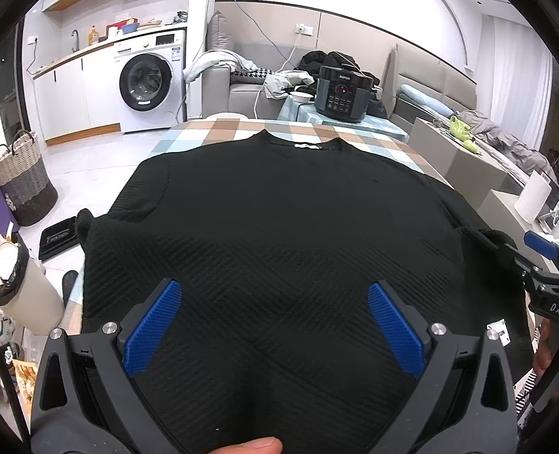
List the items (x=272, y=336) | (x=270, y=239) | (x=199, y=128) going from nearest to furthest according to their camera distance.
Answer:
(x=272, y=336)
(x=270, y=239)
(x=199, y=128)

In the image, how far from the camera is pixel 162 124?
2.275 metres

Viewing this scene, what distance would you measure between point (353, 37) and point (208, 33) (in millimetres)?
1959

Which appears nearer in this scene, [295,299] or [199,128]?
[295,299]

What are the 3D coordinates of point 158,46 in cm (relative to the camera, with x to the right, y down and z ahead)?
(-138.2, -203.5, 166.5)

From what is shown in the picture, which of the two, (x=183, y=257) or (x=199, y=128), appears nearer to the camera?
(x=183, y=257)

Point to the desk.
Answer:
[229, 130]

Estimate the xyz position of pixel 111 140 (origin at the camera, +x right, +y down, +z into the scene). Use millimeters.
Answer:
(-2029, -1021, 2013)

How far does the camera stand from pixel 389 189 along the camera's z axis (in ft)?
1.361

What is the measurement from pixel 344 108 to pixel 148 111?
91.85 inches

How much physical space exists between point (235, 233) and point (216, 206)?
0.061m

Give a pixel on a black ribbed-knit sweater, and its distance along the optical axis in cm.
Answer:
(280, 220), 31.4 cm

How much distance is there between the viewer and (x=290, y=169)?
419mm

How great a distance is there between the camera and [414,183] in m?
0.452

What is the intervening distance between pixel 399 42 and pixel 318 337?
3.811 metres

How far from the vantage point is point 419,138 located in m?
0.893

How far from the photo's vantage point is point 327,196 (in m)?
0.369

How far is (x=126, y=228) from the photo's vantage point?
0.728 ft

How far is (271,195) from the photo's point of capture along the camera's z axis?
1.161ft
